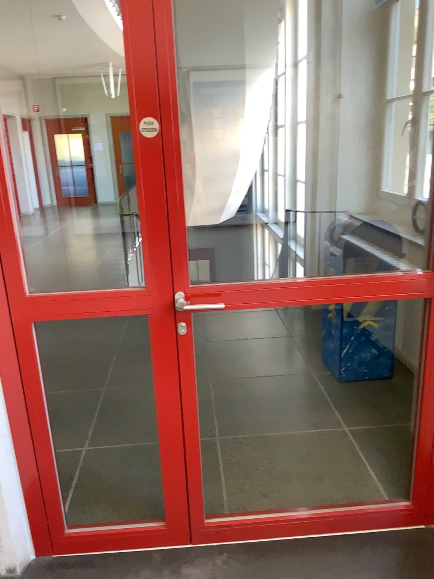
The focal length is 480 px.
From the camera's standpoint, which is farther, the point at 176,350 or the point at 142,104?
the point at 176,350

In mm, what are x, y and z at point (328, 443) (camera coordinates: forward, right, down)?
(2578, 599, 859)

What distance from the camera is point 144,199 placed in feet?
5.14

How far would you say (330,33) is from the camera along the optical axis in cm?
434

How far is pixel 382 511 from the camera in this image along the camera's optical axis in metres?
1.97

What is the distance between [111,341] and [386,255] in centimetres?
234

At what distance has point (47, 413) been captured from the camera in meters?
2.83

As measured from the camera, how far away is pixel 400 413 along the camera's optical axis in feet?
9.21

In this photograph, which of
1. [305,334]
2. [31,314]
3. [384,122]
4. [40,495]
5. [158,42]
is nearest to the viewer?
[158,42]

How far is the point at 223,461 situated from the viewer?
246 centimetres

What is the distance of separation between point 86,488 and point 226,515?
0.73 metres

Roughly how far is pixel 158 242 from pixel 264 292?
41 cm

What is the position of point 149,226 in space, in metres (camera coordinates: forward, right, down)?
(1.59, -0.22, -0.19)

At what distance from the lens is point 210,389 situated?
10.6 ft

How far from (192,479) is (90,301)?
81 centimetres

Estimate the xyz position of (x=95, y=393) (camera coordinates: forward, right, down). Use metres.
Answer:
(3.21, -0.81, 0.74)

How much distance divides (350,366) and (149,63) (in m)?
2.40

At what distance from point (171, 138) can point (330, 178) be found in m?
3.44

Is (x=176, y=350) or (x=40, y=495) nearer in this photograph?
(x=176, y=350)

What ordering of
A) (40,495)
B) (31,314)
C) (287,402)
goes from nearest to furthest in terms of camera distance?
(31,314)
(40,495)
(287,402)

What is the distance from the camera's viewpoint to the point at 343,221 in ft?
10.3

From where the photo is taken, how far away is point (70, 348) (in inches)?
154

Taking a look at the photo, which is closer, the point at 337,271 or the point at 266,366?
the point at 337,271
